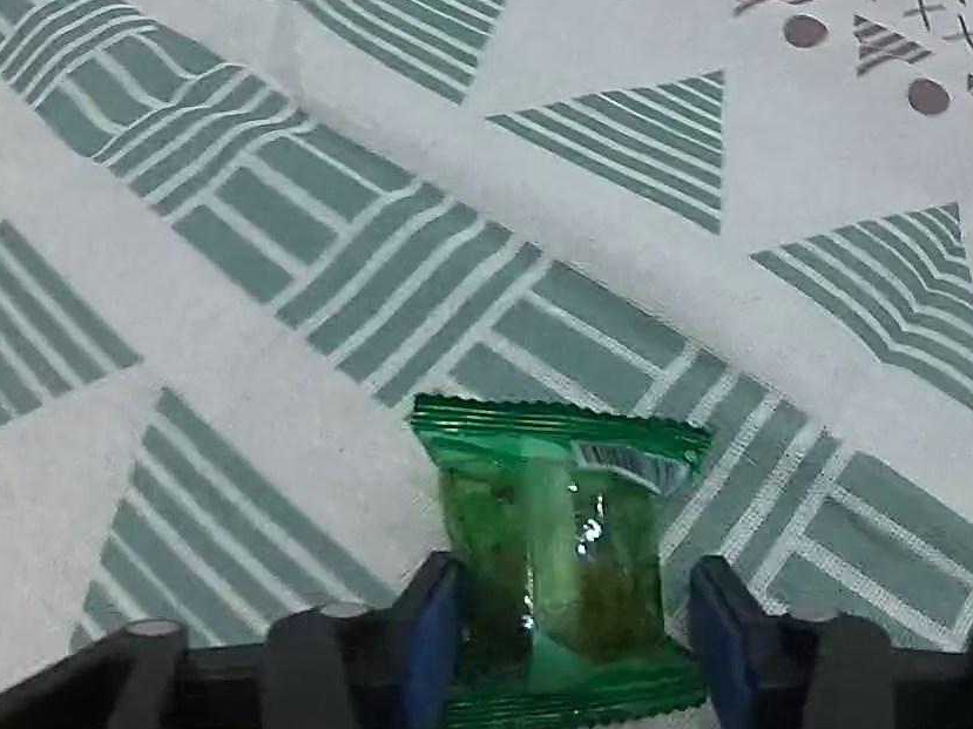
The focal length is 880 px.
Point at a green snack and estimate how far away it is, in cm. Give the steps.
Location: (553, 498)
Endpoints: (557, 404), (587, 723)
Size in pixels = √((587 − 557)² + (723 − 404)²) = 320 px
Real size ≈ 5.5 cm
Distance from the camera = focal length × real size ÷ size in pixels = 880 × 5.5 ÷ 320 = 15.1 cm
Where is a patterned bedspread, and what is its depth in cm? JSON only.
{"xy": [63, 329], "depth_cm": 18.4}
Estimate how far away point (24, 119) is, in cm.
22.1
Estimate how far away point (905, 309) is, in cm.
20.8
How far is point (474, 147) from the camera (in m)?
0.226
